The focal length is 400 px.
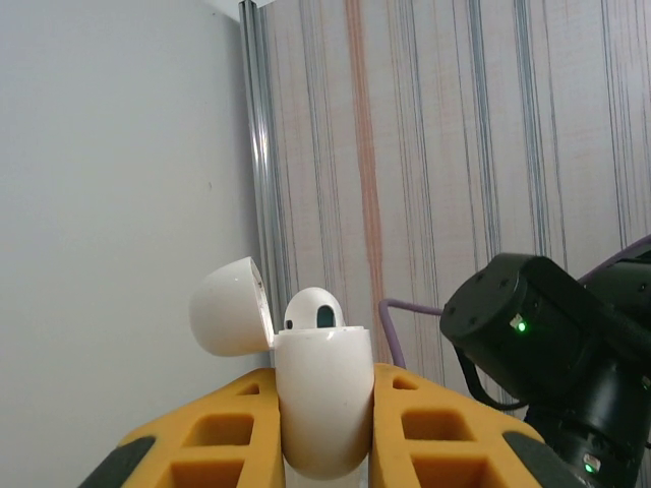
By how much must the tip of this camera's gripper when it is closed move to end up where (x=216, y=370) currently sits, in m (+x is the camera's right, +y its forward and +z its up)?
(-0.226, 0.752, -0.242)

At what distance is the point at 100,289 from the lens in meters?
0.643

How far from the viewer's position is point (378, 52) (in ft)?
2.547

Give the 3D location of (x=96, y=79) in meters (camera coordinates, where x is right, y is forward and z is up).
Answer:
(-0.374, 0.652, 0.269)

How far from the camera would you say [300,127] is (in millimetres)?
877

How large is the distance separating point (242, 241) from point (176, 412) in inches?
34.37

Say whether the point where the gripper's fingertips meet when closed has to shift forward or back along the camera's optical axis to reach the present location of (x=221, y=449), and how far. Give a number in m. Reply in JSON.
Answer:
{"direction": "back", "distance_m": 0.030}

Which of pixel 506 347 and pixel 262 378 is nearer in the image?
pixel 262 378

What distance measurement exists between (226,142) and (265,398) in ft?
2.906

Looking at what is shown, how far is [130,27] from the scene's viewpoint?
70.9 cm

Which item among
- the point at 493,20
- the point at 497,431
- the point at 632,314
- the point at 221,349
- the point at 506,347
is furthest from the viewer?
the point at 493,20

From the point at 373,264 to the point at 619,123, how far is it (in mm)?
463

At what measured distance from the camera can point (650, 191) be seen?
57.3cm

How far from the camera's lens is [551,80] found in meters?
0.630

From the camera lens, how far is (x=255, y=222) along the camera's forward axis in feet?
3.210

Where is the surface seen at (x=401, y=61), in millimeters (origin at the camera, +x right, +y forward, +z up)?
(153, 754, 344)

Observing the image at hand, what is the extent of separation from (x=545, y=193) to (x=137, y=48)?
760 mm

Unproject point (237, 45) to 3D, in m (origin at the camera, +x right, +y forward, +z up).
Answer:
(-0.203, 0.954, 0.475)

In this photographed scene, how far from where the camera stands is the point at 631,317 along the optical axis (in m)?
0.231

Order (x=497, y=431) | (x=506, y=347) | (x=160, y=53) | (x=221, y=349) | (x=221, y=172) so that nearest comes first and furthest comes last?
(x=497, y=431) → (x=221, y=349) → (x=506, y=347) → (x=160, y=53) → (x=221, y=172)

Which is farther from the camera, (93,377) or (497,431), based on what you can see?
(93,377)

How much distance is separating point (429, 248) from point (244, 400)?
702mm

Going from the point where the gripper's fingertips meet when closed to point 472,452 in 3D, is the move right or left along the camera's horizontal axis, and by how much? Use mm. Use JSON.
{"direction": "right", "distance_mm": 23}

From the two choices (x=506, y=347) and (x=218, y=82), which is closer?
(x=506, y=347)

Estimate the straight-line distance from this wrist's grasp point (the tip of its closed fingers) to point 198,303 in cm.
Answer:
3.6

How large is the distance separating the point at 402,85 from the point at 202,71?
1.401 ft

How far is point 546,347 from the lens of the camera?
208 millimetres
